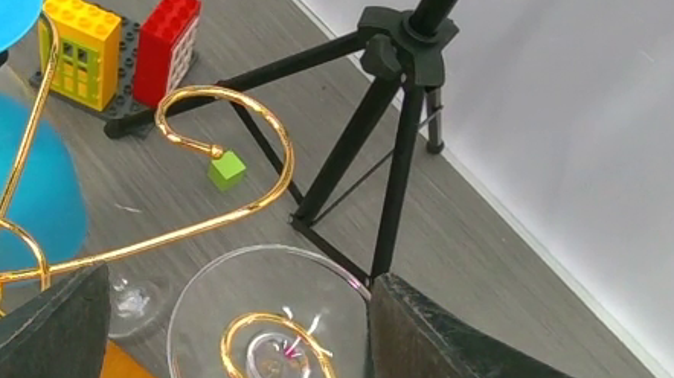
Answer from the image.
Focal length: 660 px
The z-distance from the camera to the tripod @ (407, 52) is 401 mm.
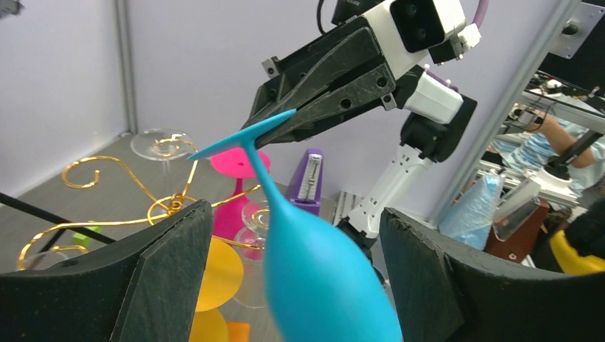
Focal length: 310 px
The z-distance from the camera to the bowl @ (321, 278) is 182 mm.
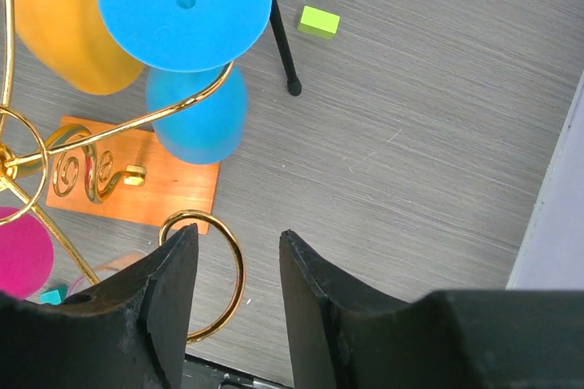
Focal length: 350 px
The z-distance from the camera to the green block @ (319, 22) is 466 mm.
